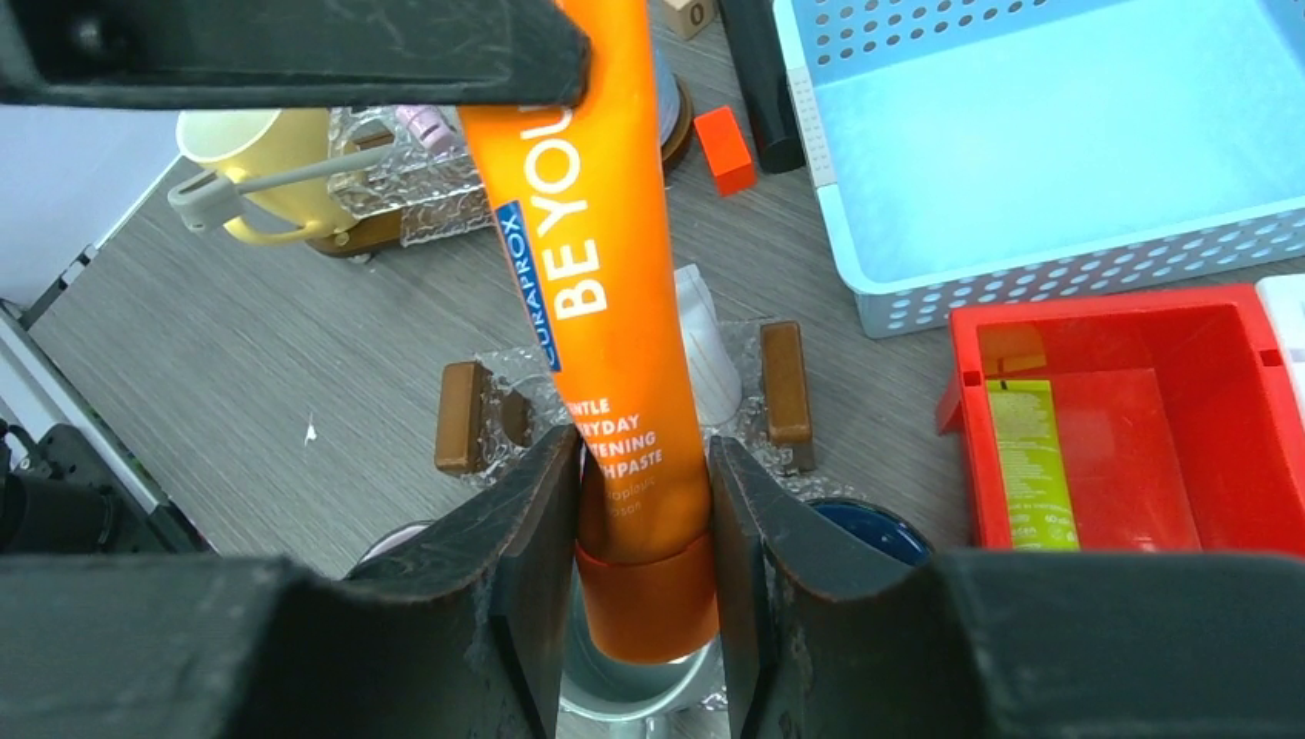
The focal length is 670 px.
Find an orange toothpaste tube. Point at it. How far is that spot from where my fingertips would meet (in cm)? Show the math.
Where the fingertips would meet: pixel (642, 447), depth ≈ 14.9 cm
Orange toothpaste tube: pixel (568, 160), depth ≈ 11.1 cm
Forward = object depth - fingertip depth = 11.1 - 14.9 = -3.8 cm
Right of the fingertips ≈ -1.2 cm
Down from the fingertips ≈ -5.2 cm
Distance = √(forward² + right² + down²) = √((-3.8)² + (-1.2)² + (-5.2)²) = 6.6 cm
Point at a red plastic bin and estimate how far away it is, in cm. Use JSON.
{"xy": [1162, 368], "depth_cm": 33.0}
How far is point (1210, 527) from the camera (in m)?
0.298
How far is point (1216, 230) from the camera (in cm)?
28.8
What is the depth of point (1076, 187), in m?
0.383
